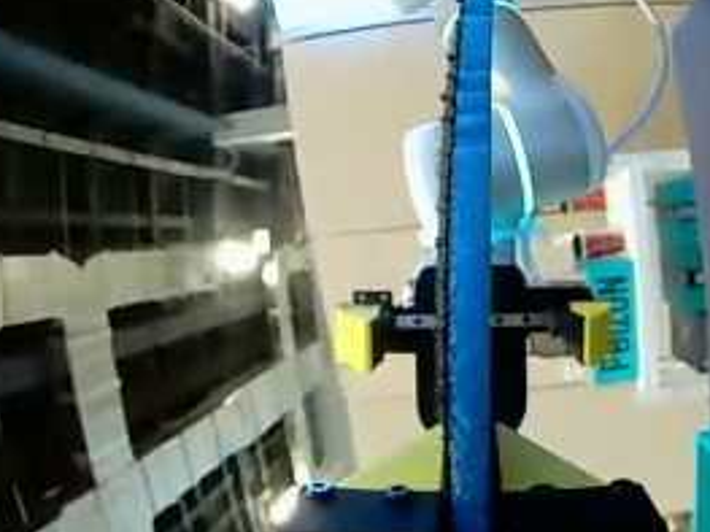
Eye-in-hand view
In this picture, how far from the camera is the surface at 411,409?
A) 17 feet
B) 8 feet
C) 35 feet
B) 8 feet
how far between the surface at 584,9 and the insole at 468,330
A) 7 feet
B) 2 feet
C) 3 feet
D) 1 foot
A) 7 feet
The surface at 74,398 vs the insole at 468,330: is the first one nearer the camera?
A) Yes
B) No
B) No
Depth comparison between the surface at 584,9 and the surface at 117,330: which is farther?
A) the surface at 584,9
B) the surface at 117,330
B) the surface at 117,330
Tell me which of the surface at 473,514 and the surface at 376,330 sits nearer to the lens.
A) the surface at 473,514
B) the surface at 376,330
A) the surface at 473,514
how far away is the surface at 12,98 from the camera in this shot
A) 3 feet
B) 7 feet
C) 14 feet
C) 14 feet
